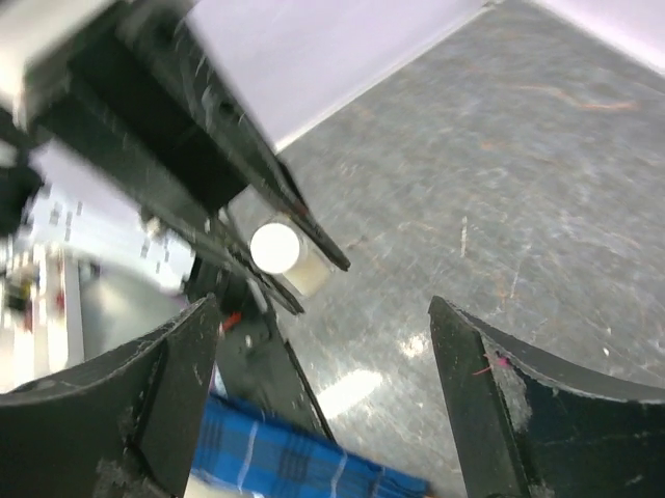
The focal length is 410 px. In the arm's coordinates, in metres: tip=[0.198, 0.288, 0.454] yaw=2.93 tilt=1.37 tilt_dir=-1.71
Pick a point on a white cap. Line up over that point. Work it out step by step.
White cap: pixel (275, 243)
Where the gripper would land: (439, 421)
Offset right in the picture ≈ -0.014 m
Offset up in the picture ≈ 0.021 m
Picture right, in the arm's axes = (cos(yaw), sin(yaw)) = (cos(2.93), sin(2.93)) = (-0.978, 0.210)
Picture up, in the arm's axes = (-sin(yaw), cos(yaw)) = (-0.210, -0.978)
Move = offset right × picture right + offset up × picture up = -0.014 × (-0.978, 0.210) + 0.021 × (-0.210, -0.978) = (0.009, -0.023) m
Target = tip + move = (0.198, 0.288) + (0.009, -0.023) = (0.207, 0.265) m
Length of the move = √(0.009² + (-0.023)²) = 0.025 m
Lined up before the move (within 0.02 m)? 0.025 ≥ 0.02, so no
